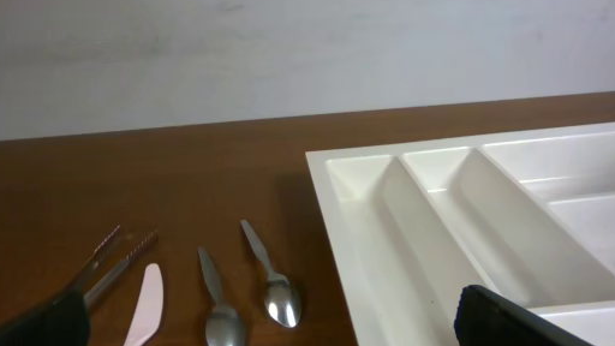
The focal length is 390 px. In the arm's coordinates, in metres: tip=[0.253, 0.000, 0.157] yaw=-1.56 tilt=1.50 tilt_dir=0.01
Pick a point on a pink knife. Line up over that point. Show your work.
Pink knife: at (147, 317)
Spot straight below the gripper: below the picture
Gap right in the picture ≈ -0.111 m
Gap up in the picture ≈ 0.139 m
Picture right, in the arm's axes = (cos(yaw), sin(yaw)) = (cos(-1.56), sin(-1.56)) = (0.011, -1.000)
Picture up, in the arm's axes = (-sin(yaw), cos(yaw)) = (1.000, 0.011)
Move = gap right × picture right + gap up × picture up = -0.111 × (0.011, -1.000) + 0.139 × (1.000, 0.011) = (0.138, 0.113) m
Goal = tip + move = (0.253, 0.000) + (0.138, 0.113) = (0.391, 0.113) m
Distance to move = √(0.138² + 0.113²) = 0.178 m
Lined up before the move (within 0.02 m)? 0.178 ≥ 0.02, so no
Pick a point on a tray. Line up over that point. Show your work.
Tray: at (515, 212)
Spot straight below the gripper: below the picture
Gap right in the picture ≈ 0.200 m
Gap up in the picture ≈ 0.206 m
Picture right, in the arm's axes = (cos(yaw), sin(yaw)) = (cos(-1.56), sin(-1.56)) = (0.011, -1.000)
Picture up, in the arm's axes = (-sin(yaw), cos(yaw)) = (1.000, 0.011)
Move = gap right × picture right + gap up × picture up = 0.200 × (0.011, -1.000) + 0.206 × (1.000, 0.011) = (0.208, -0.198) m
Goal = tip + move = (0.253, 0.000) + (0.208, -0.198) = (0.461, -0.198) m
Distance to move = √(0.208² + (-0.198)²) = 0.287 m
Lined up before the move (within 0.02 m)? 0.287 ≥ 0.02, so no
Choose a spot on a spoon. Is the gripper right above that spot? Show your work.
Spoon: at (282, 299)
Spot straight below the gripper: below the picture
Gap right in the picture ≈ -0.003 m
Gap up in the picture ≈ 0.142 m
Picture right, in the arm's axes = (cos(yaw), sin(yaw)) = (cos(-1.56), sin(-1.56)) = (0.011, -1.000)
Picture up, in the arm's axes = (-sin(yaw), cos(yaw)) = (1.000, 0.011)
Move = gap right × picture right + gap up × picture up = -0.003 × (0.011, -1.000) + 0.142 × (1.000, 0.011) = (0.142, 0.005) m
Goal = tip + move = (0.253, 0.000) + (0.142, 0.005) = (0.395, 0.005) m
Distance to move = √(0.142² + 0.005²) = 0.142 m
Lined up (within 0.02 m)? 0.142 ≥ 0.02, so no
